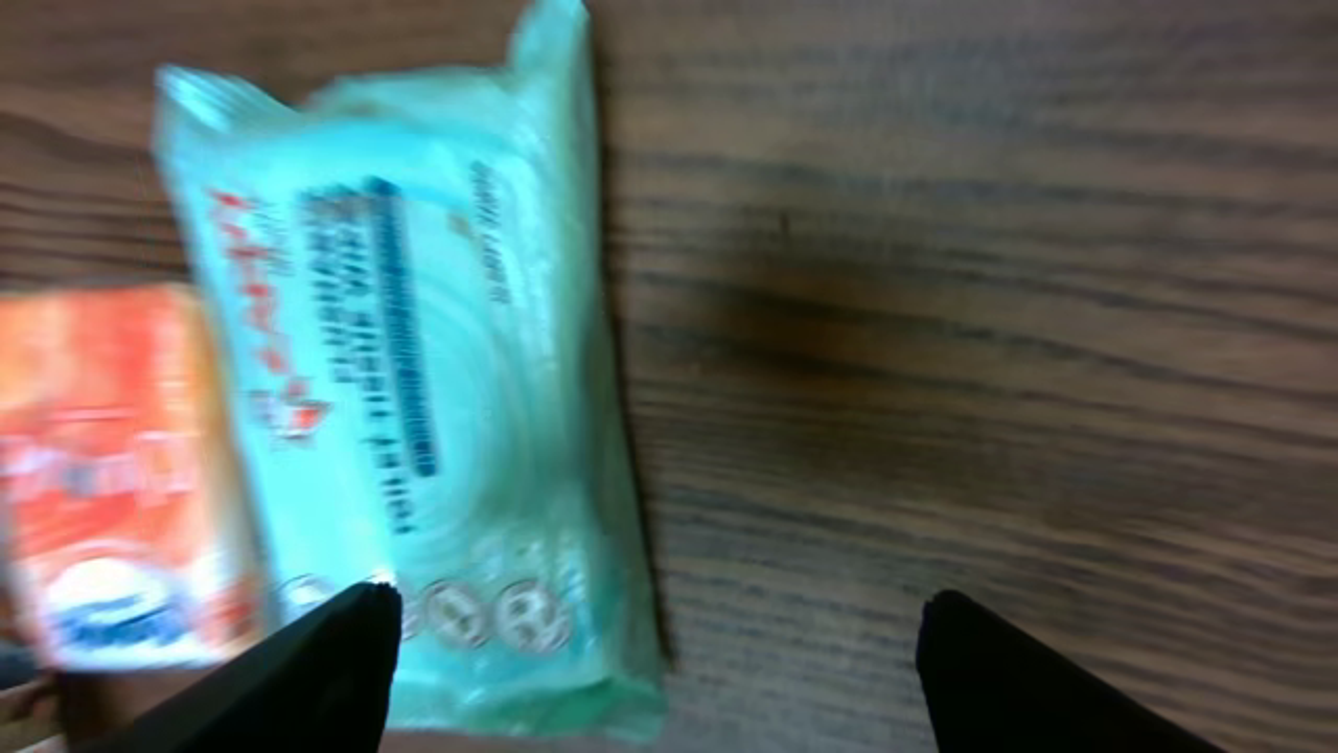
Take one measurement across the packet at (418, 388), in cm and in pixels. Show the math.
Real size: about 6.8 cm
Edge pixels: (236, 410), (614, 366)
Size in the image = sqrt((614 - 236)^2 + (410 - 366)^2) = 381 px
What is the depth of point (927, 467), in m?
0.120
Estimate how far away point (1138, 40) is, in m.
0.104
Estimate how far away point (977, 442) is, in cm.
11.8
